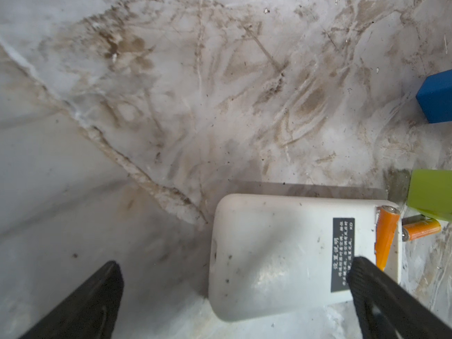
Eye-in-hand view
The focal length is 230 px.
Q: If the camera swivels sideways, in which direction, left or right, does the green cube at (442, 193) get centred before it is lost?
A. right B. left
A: A
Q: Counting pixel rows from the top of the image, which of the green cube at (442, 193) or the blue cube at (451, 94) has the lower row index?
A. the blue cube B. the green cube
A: A
